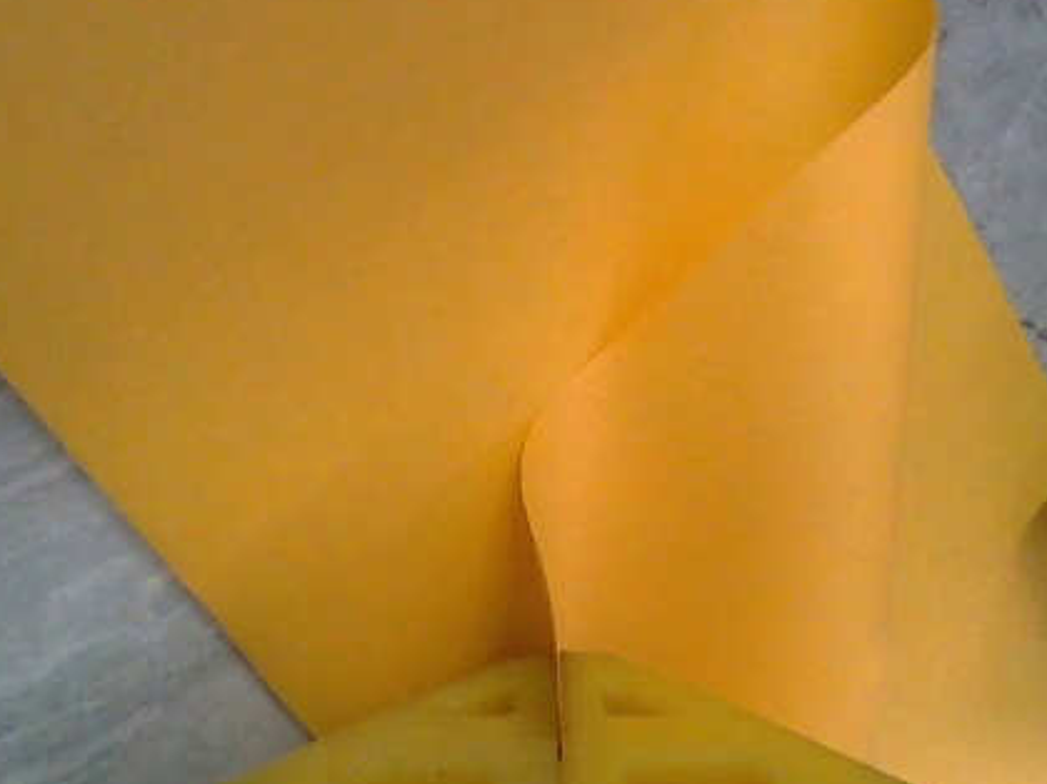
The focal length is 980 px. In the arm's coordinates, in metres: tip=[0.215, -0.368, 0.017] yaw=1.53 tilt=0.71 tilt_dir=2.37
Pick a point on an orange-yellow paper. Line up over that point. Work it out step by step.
Orange-yellow paper: at (336, 111)
Where the gripper would land: (541, 705)
Gap right in the image ≈ -0.021 m
Gap up in the image ≈ 0.055 m
Image right, in the arm's axes = (cos(yaw), sin(yaw)) = (cos(1.53), sin(1.53)) = (0.041, 0.999)
Image up, in the arm's axes = (-sin(yaw), cos(yaw)) = (-0.999, 0.041)
Move = gap right × image right + gap up × image up = -0.021 × (0.041, 0.999) + 0.055 × (-0.999, 0.041) = (-0.056, -0.019) m
New position = tip + move = (0.215, -0.368) + (-0.056, -0.019) = (0.159, -0.387) m
Distance to move = √((-0.056)² + (-0.019)²) = 0.059 m
Lined up to begin with (within 0.02 m)? 0.059 ≥ 0.02, so no
